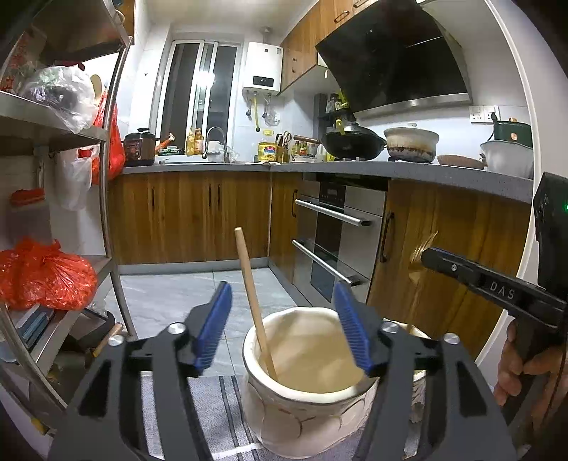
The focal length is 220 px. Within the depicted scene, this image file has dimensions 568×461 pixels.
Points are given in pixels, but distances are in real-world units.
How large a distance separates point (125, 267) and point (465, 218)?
1846mm

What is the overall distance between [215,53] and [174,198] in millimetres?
1675

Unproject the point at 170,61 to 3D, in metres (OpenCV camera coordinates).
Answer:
(-1.124, -1.745, 1.483)

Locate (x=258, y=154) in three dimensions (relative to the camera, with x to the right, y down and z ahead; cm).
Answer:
(-21.3, -72.2, 192.4)

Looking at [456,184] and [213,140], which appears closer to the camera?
[456,184]

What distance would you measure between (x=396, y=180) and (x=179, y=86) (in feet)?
7.101

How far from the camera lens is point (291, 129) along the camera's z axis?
5.897 ft

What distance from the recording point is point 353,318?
0.091 metres

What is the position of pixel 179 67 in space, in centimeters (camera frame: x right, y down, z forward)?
(-103.0, -167.9, 156.2)

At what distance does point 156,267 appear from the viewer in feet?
4.591

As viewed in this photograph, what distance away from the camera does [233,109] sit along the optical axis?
70.92 inches

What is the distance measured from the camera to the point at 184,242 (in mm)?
1431

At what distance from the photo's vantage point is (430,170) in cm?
39.9

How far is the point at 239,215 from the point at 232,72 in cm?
156.7

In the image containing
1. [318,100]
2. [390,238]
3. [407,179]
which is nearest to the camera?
[407,179]

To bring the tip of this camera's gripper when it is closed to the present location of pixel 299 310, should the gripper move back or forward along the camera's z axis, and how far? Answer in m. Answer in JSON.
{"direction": "forward", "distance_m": 0.021}

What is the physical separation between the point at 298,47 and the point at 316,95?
0.516 m

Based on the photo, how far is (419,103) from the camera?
2.765 ft

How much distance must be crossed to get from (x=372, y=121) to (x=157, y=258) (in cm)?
179.2

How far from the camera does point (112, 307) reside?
3.157ft

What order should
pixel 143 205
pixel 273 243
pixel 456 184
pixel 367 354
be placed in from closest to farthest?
pixel 367 354 → pixel 456 184 → pixel 143 205 → pixel 273 243

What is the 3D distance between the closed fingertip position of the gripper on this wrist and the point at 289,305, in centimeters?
118.1

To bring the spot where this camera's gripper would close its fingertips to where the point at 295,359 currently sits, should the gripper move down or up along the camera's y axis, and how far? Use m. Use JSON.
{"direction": "down", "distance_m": 0.066}

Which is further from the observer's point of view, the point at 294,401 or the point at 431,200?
the point at 431,200

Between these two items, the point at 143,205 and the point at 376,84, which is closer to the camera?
the point at 376,84

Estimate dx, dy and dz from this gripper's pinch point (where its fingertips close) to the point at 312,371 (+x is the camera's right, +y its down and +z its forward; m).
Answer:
(0.026, 0.079, 0.022)

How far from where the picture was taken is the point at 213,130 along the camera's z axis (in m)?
1.775
